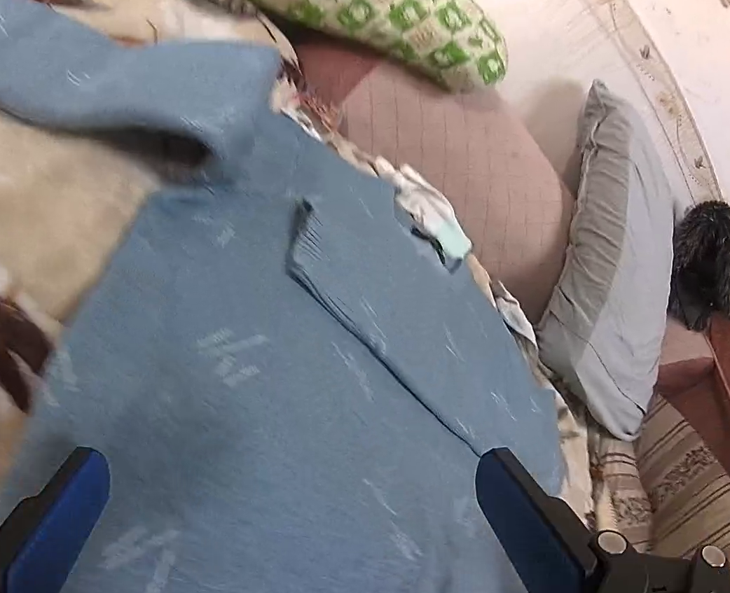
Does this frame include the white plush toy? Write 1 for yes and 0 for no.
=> 0
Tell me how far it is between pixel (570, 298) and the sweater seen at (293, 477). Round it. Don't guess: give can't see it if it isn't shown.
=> 54 cm
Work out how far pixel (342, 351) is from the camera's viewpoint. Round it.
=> 28 cm
